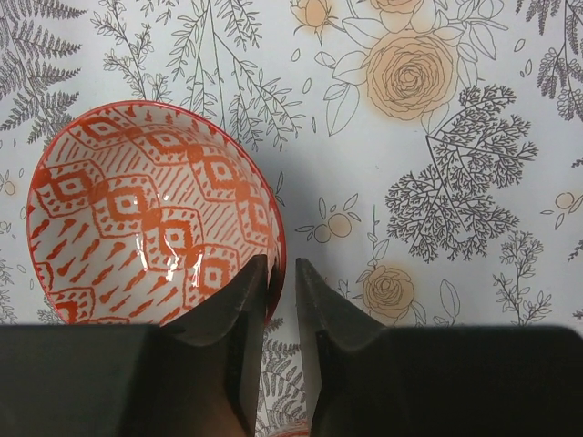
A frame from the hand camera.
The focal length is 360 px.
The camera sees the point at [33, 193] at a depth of 15 centimeters.
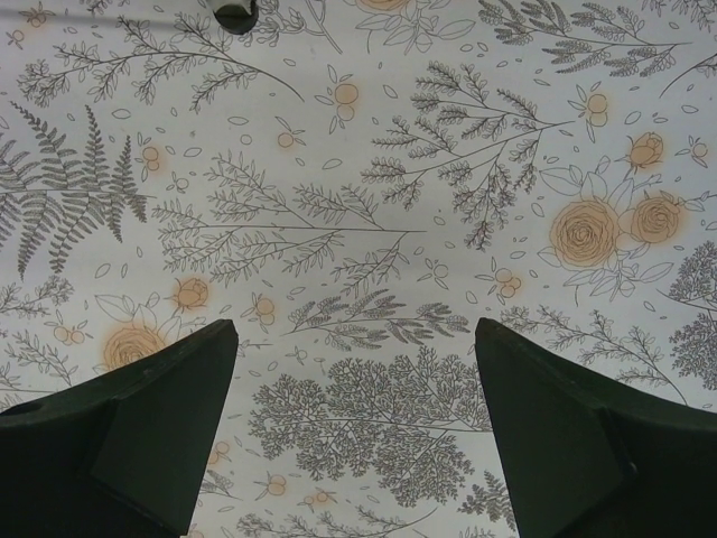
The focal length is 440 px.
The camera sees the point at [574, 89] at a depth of 24 centimeters.
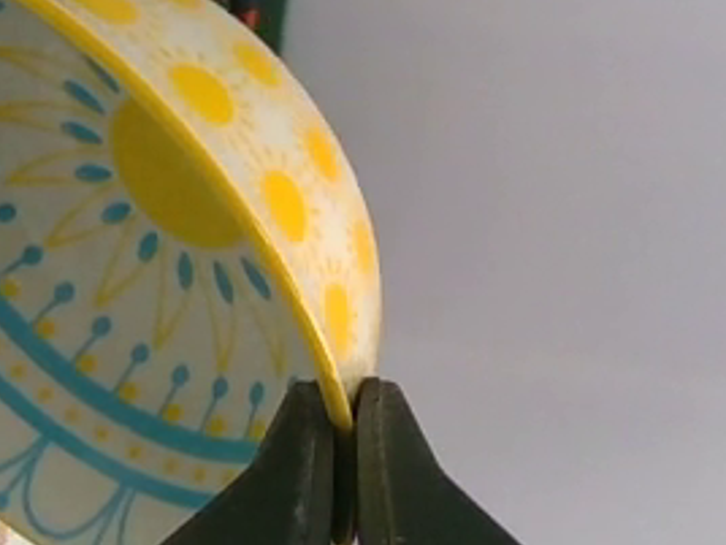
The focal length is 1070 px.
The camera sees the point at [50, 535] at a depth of 19 centimeters.
